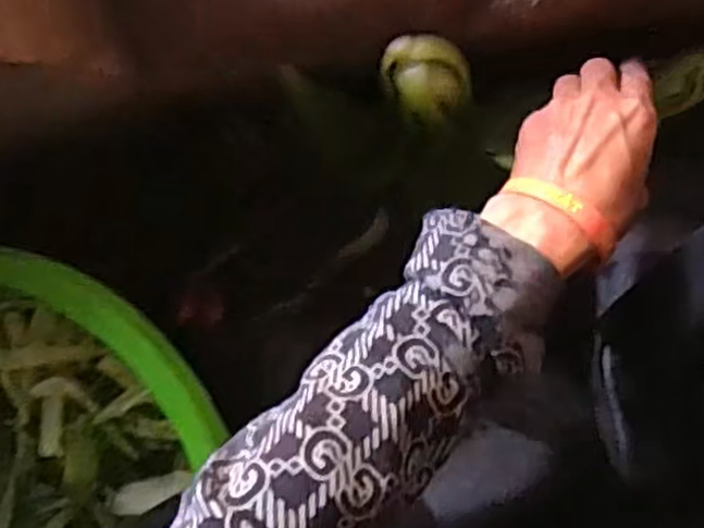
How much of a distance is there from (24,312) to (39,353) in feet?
0.097

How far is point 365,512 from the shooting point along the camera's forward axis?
1.074 ft

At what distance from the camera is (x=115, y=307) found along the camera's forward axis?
19.90 inches

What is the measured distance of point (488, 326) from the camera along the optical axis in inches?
13.56

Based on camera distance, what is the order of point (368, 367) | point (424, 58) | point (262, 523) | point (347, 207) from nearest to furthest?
1. point (262, 523)
2. point (368, 367)
3. point (424, 58)
4. point (347, 207)

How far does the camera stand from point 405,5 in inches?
17.12

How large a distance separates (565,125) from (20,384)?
418mm

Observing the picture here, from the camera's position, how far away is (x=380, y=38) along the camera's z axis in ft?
1.504

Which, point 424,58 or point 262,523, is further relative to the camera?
point 424,58

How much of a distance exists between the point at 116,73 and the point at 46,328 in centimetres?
22.4

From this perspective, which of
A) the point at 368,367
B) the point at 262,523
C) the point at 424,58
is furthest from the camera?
the point at 424,58

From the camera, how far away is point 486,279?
348mm

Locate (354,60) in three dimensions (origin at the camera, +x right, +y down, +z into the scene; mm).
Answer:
(3, -122, 478)

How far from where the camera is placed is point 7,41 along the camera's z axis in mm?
380

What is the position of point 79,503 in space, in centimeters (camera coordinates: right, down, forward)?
(-18.0, 16.1, 62.5)

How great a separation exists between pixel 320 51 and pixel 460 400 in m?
0.235

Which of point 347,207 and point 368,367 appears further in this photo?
point 347,207

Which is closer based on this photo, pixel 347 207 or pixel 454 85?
pixel 454 85

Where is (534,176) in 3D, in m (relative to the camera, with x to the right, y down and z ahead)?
(0.092, -0.043, 0.387)

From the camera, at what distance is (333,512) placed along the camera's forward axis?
1.055 ft

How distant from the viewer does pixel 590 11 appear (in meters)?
0.420

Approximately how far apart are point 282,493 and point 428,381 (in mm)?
70

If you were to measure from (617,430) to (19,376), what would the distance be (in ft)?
1.318
